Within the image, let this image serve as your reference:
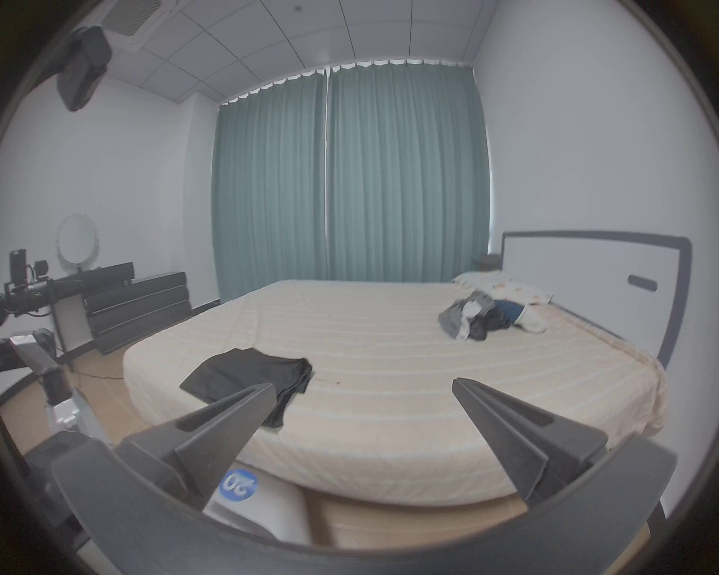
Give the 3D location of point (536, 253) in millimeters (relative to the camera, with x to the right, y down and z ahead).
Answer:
(1192, -233, 1014)

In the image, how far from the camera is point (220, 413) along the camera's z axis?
56 mm

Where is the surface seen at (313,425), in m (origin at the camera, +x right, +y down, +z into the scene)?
(-0.091, 0.274, 0.333)

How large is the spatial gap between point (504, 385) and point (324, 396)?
1.506ft

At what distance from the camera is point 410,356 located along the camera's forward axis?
1.888ft

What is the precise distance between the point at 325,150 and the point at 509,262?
204.6cm

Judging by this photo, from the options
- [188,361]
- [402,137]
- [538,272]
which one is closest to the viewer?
[188,361]

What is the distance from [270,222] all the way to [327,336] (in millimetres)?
1860

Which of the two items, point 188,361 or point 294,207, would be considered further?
point 294,207

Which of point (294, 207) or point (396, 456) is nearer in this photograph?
point (396, 456)

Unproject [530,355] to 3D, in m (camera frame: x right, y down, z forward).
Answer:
(0.570, 0.225, 0.497)

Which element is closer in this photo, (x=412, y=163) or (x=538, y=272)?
(x=538, y=272)

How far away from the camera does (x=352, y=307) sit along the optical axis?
3.401 feet

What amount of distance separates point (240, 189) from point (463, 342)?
8.796ft

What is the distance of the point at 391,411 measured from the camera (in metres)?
0.369

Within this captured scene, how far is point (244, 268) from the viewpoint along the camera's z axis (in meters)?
2.232

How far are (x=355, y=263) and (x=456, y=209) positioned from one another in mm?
1172

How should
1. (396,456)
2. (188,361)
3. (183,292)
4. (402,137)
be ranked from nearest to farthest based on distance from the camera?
(396,456) → (188,361) → (402,137) → (183,292)

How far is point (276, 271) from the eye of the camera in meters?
2.176

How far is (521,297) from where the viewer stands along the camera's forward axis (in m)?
0.912

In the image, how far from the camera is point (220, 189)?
204.1 centimetres

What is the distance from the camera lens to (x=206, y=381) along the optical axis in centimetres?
39.6

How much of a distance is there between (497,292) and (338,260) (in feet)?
4.928
